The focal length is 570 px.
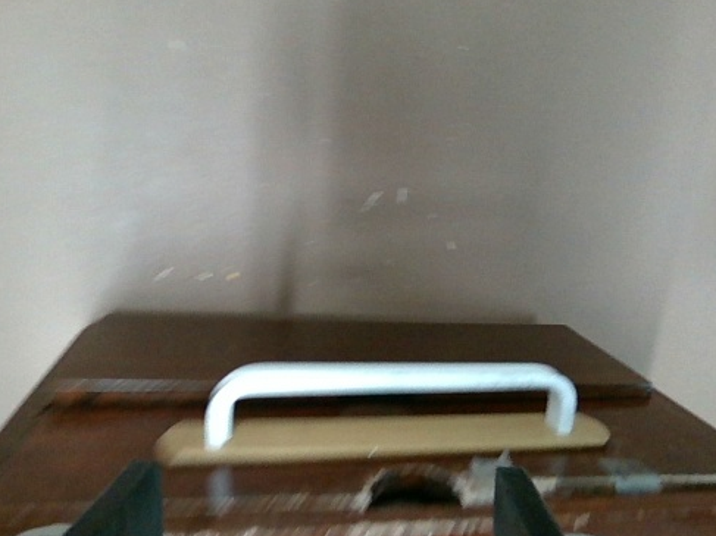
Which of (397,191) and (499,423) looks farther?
(397,191)

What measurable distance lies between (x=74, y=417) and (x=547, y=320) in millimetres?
322

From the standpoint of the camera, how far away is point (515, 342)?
1.218 feet

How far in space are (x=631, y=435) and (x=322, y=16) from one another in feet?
0.939

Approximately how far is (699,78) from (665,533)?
31.9cm

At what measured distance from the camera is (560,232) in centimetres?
41.1

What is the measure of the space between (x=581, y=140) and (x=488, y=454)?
250 mm

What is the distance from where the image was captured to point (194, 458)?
8.85 inches

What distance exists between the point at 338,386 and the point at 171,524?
83 mm

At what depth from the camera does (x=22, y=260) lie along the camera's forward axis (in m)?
0.349

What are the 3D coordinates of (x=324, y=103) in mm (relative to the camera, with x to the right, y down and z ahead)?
(-21, -103, 360)

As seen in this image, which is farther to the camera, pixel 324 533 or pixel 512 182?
pixel 512 182

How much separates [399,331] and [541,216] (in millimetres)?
131

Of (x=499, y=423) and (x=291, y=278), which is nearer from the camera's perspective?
(x=499, y=423)

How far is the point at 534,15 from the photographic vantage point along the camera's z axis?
1.219ft

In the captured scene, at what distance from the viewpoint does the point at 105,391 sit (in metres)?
0.264

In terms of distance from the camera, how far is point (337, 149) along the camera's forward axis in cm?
36.8

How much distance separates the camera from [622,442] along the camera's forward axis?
10.18 inches

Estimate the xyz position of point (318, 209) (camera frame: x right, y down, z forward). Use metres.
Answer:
(-0.026, -0.038, 0.375)

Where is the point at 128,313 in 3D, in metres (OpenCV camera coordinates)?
(-0.151, 0.030, 0.368)

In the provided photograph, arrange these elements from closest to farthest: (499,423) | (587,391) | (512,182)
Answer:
(499,423)
(587,391)
(512,182)

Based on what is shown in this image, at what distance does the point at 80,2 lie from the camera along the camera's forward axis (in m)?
0.322

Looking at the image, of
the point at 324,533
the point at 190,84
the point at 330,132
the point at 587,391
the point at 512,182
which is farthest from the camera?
the point at 512,182
